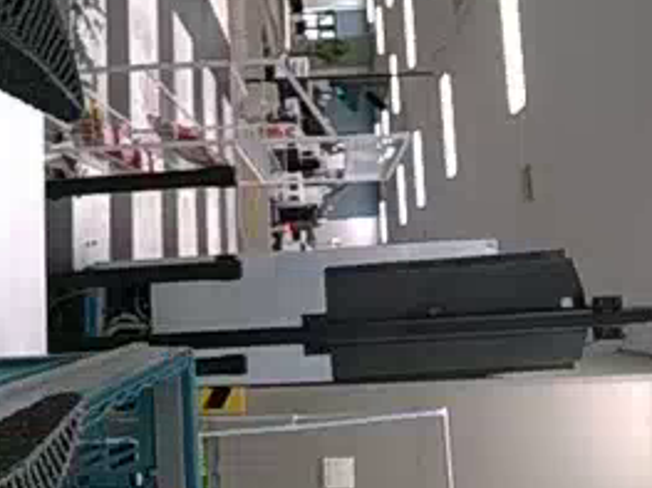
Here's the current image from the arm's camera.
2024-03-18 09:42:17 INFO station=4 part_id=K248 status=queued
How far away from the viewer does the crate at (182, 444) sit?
I'd estimate 0.52 m.
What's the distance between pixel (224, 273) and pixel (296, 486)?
Estimated: 1.03 m.
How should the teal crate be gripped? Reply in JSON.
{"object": "teal crate", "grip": "hold firmly by the rim", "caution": "keep it level in case it has contents"}
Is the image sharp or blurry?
Somewhat blurry
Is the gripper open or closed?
Open
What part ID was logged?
K248
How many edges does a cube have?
12
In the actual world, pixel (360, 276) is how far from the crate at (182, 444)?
Straight line: 1.11 m.
